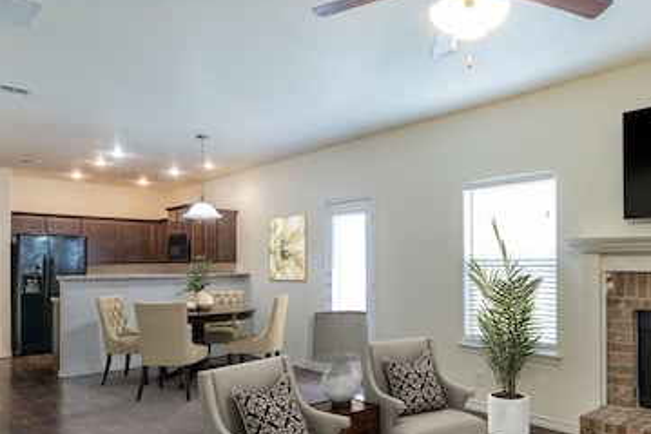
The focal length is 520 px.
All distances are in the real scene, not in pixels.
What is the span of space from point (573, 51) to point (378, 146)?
2.63m

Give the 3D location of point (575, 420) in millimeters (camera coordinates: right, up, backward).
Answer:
(2020, -1635, -3833)

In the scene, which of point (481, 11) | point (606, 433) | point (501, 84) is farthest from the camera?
point (501, 84)

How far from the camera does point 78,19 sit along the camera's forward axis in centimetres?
340

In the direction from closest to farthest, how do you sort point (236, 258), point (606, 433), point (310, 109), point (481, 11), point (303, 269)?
1. point (481, 11)
2. point (606, 433)
3. point (310, 109)
4. point (303, 269)
5. point (236, 258)

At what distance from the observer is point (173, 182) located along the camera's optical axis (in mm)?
9627

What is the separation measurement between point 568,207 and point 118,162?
20.0 feet

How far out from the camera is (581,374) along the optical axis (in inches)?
151

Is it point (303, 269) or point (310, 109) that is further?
point (303, 269)

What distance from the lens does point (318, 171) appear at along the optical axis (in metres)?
6.81

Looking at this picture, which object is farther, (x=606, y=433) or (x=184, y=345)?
(x=184, y=345)

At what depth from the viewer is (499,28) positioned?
3259 mm

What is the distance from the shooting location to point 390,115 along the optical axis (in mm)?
5224

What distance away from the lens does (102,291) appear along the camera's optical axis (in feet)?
23.1

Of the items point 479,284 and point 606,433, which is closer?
point 606,433

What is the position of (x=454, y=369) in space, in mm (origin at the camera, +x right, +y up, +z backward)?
(1281, -1511, -4876)

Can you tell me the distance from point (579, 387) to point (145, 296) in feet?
18.6

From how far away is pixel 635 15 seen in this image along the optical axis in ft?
10.0

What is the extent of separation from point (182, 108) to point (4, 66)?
4.44 ft

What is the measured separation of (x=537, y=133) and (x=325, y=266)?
3.16 meters

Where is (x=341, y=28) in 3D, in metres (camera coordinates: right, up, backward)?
(0.12, 1.14, -3.35)

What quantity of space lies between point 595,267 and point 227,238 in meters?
5.89

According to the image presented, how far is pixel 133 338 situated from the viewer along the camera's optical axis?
6157mm
